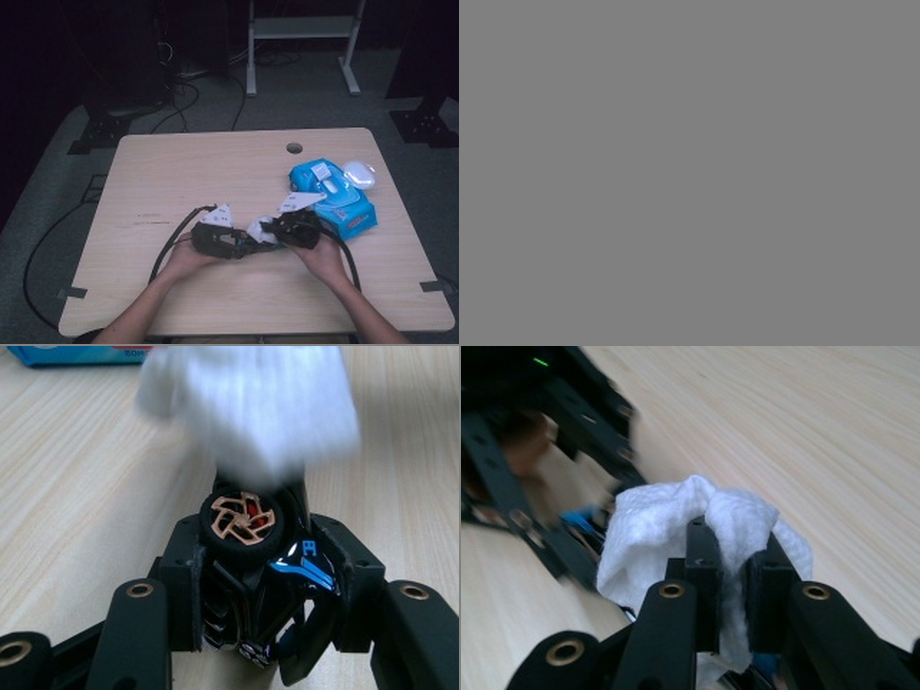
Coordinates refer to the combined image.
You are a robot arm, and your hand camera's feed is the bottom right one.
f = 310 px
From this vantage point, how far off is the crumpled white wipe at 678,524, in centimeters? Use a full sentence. The crumpled white wipe at 678,524 lies at roughly 8.1 cm from the camera.
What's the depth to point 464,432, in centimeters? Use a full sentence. From the viewpoint of this photo, point 464,432 is 12.0 cm away.
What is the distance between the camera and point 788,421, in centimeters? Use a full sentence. From the look of it, point 788,421 is 27.1 cm from the camera.
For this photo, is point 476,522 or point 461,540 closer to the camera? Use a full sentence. Comparing how far point 476,522 and point 461,540 are from the camera, the nearer is point 476,522.
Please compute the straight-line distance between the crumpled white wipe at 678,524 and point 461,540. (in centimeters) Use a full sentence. The estimated distance from point 461,540 to the crumpled white wipe at 678,524 is 19.1 cm.
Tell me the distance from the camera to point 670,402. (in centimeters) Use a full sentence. The image puts point 670,402 at a depth of 29.0 cm.
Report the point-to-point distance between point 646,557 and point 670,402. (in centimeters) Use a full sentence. A string stretched from point 646,557 to point 670,402 would measure 23.6 cm.
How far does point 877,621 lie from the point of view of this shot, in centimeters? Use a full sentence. Point 877,621 is at a depth of 16.8 cm.
